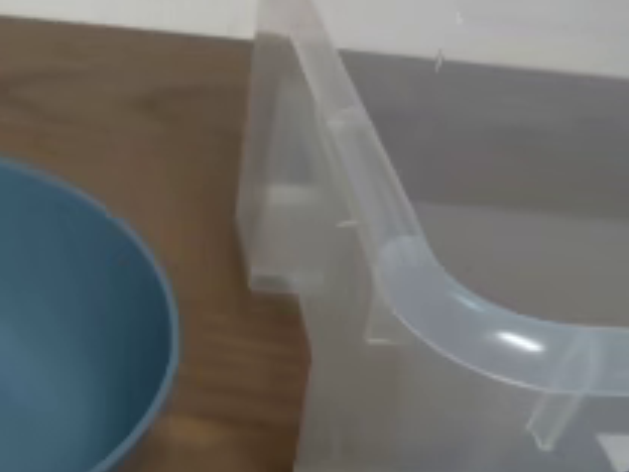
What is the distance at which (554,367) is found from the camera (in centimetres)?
19.4

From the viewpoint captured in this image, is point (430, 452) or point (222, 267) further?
point (222, 267)

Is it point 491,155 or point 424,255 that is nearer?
point 424,255

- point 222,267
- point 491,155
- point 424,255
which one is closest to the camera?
point 424,255

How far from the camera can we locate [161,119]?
512mm

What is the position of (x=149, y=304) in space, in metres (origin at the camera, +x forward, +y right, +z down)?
(0.287, -0.049, 0.020)

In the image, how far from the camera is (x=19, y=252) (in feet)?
1.083

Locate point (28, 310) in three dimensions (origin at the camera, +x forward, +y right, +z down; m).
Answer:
(0.332, -0.099, 0.026)

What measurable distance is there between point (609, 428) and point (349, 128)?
92 mm

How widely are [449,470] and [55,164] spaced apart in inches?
11.18

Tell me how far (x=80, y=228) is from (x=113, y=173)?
145 mm

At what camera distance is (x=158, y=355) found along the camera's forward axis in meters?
0.273

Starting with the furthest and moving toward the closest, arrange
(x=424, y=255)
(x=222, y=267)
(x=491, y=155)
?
(x=491, y=155) > (x=222, y=267) > (x=424, y=255)

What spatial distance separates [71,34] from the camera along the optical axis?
575mm

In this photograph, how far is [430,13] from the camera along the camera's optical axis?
43.1cm

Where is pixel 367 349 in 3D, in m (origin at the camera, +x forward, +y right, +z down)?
(0.235, 0.011, 0.026)

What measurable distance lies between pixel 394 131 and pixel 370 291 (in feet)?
0.811

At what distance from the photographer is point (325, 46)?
294mm

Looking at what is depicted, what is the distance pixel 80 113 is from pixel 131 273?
0.225m

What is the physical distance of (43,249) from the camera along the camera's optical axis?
32.6 cm

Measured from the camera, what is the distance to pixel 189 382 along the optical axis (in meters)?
0.354

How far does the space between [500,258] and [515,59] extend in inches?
3.45
